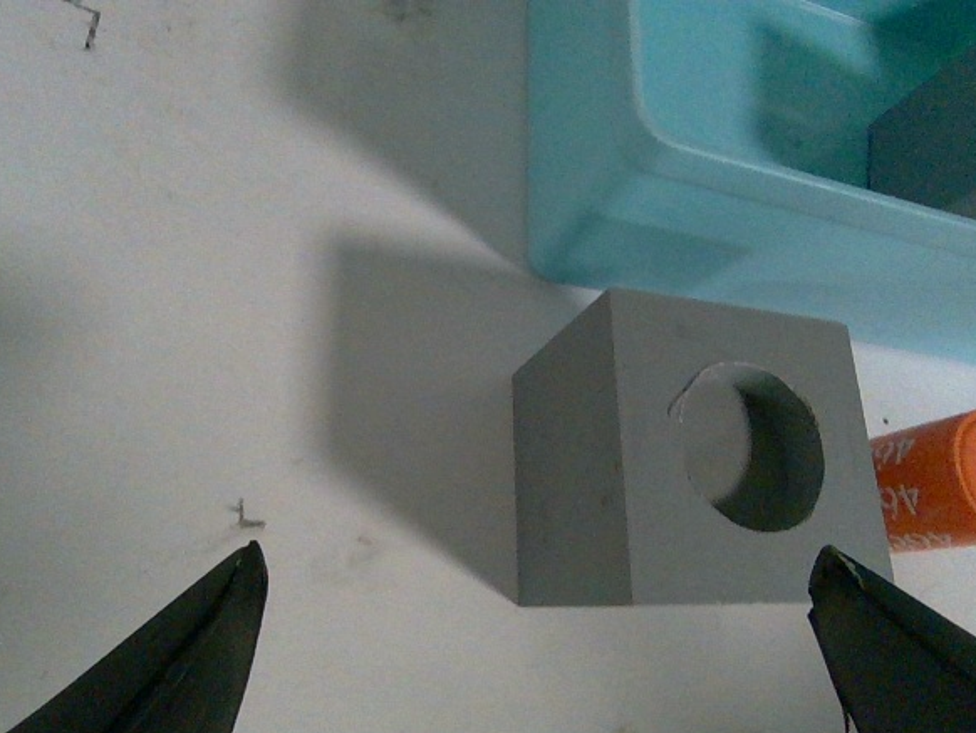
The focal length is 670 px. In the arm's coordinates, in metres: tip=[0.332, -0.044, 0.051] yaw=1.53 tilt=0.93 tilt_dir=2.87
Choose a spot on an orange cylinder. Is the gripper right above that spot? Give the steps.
Orange cylinder: at (936, 468)
Where the gripper would land: (356, 617)
Gap right in the picture ≈ 0.176 m
Gap up in the picture ≈ 0.049 m
Picture right, in the arm's axes = (cos(yaw), sin(yaw)) = (cos(1.53), sin(1.53)) = (0.041, 0.999)
Picture up, in the arm's axes = (-sin(yaw), cos(yaw)) = (-0.999, 0.041)
Move = gap right × picture right + gap up × picture up = 0.176 × (0.041, 0.999) + 0.049 × (-0.999, 0.041) = (-0.042, 0.178) m
Goal = tip + move = (0.332, -0.044) + (-0.042, 0.178) = (0.290, 0.134) m
Length of the move = √((-0.042)² + 0.178²) = 0.183 m
Lined up (within 0.02 m)? 0.183 ≥ 0.02, so no
